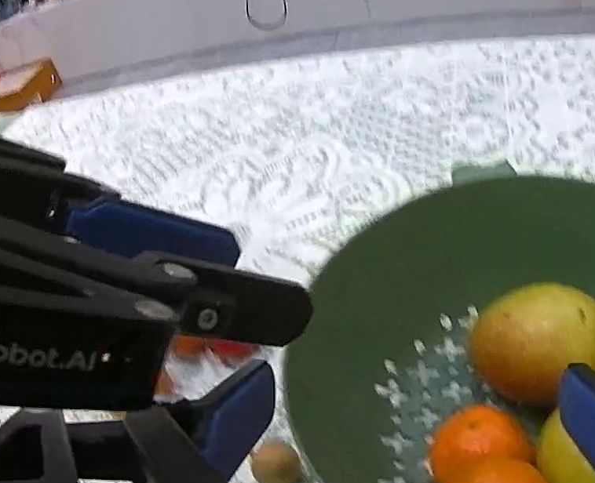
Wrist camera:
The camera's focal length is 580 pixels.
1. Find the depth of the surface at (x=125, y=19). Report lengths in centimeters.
177.7
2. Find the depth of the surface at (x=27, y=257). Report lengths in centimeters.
10.3
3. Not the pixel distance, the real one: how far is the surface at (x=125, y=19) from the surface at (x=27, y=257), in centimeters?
189.7
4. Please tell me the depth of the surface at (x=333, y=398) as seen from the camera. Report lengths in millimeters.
261
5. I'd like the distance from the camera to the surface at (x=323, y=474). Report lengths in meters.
0.203
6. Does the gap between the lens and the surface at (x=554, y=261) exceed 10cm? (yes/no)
yes
